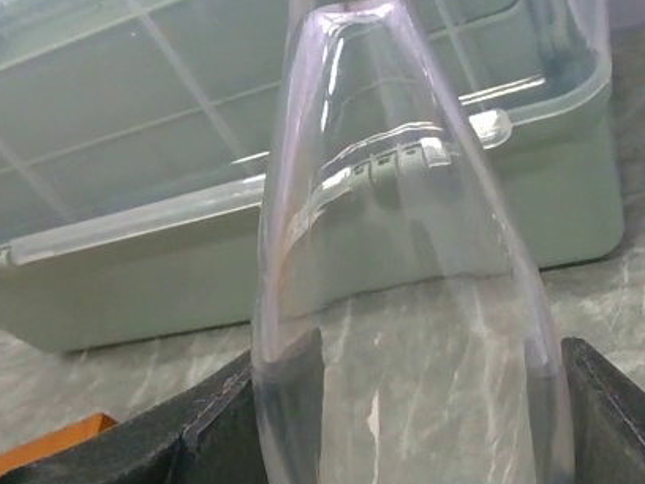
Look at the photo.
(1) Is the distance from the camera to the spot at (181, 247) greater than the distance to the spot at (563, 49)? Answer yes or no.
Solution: Yes
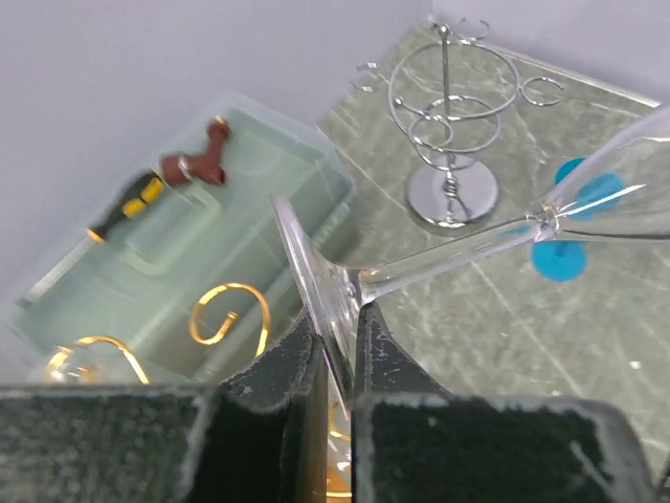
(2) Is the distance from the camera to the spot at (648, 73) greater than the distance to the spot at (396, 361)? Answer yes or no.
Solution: Yes
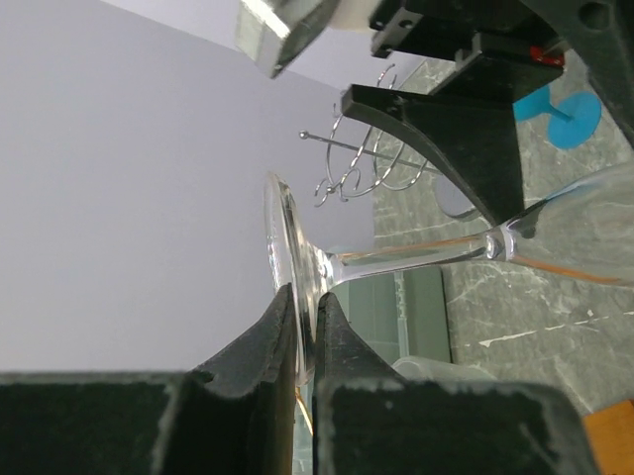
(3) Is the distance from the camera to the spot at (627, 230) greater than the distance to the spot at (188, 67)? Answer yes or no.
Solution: No
